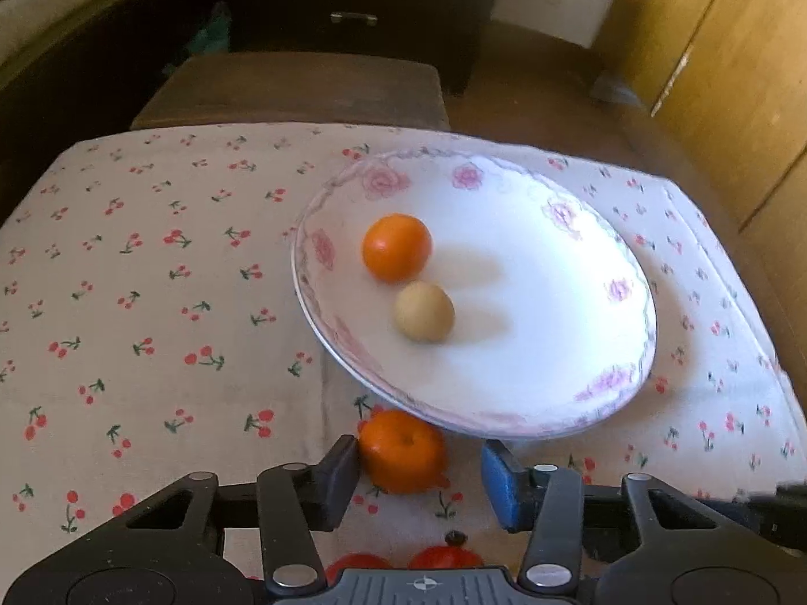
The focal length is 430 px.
How far off is the small tan round fruit at (424,311) from whoever took this picture? Measure in centimetres. Reply in plain English. Answer: I'd estimate 18.8 cm.
how wide the small tan round fruit at (424,311) is? Measure in centimetres. Reply in plain English. Answer: Maybe 2.7 cm.
How much is the distance from the small tan round fruit at (424,311) to the brown stool at (251,85)? Measure in centimetres. Reply in plain English. Answer: Roughly 29.7 cm in a straight line.
Width of the round orange fruit at (398,241) please. Measure in centimetres. Reply in plain English. Answer: About 3.4 cm across.
Which one is less deep in the scene, the brown stool or the round orange fruit at (398,241)? Reply in plain English. Answer: Pretty sure it's the round orange fruit.
Which is nearer in depth, the white floral plate or the cherry-print cloth? Reply in plain English. Answer: Going with the cherry-print cloth.
